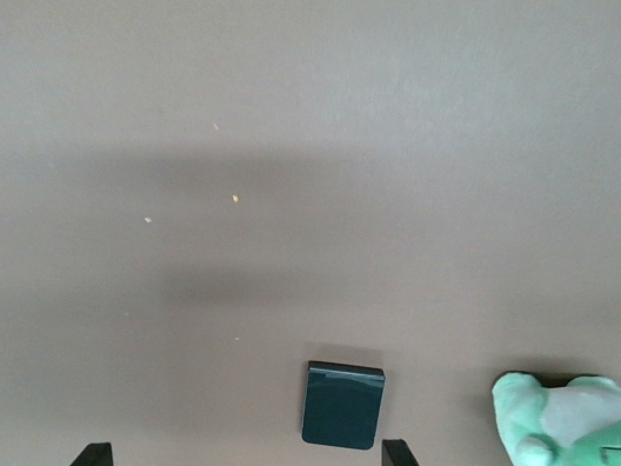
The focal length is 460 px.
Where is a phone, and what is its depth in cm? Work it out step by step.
Pixel: (342, 404)
Edge pixels: (304, 401), (378, 410)
Size in the image = √((378 - 304)² + (410 - 401)²) = 75 px
True size ≈ 7.0 cm
Distance from the camera = focal length × true size / size in the image = 460 × 7.0 / 75 = 42.9 cm
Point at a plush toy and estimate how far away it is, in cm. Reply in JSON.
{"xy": [588, 453], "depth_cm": 29.0}
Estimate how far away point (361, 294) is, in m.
0.407
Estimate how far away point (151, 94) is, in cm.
37.2
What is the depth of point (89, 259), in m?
0.426
